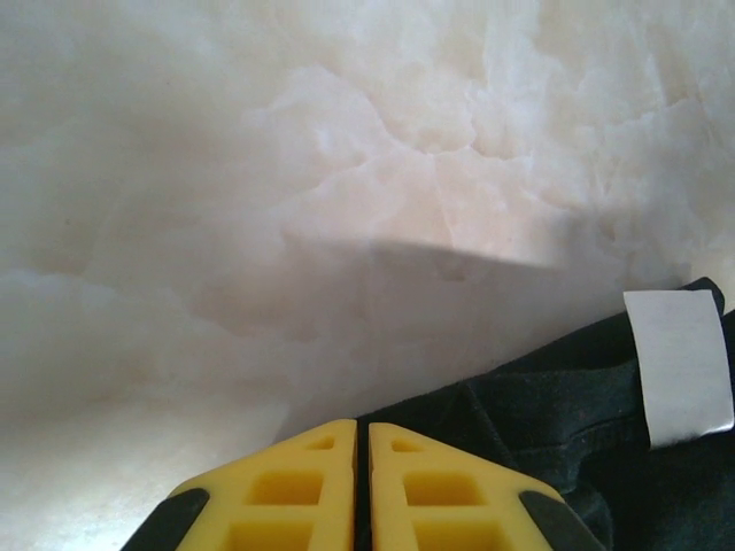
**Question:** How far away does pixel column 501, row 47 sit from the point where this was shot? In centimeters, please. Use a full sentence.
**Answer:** The range from the camera to pixel column 501, row 47 is 15.6 centimeters.

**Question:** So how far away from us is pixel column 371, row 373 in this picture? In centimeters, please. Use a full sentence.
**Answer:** The z-distance from the camera to pixel column 371, row 373 is 13.7 centimeters.

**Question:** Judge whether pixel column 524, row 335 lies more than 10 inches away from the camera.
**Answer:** No.

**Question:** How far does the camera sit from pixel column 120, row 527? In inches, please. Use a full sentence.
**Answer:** Seen from the camera, pixel column 120, row 527 lies at a depth of 4.1 inches.

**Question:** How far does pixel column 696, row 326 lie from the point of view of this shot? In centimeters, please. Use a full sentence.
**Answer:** Pixel column 696, row 326 lies at roughly 14.0 centimeters from the camera.

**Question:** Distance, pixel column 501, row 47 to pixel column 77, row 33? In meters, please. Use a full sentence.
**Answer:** The vector from pixel column 501, row 47 to pixel column 77, row 33 has a length of 0.128 meters.

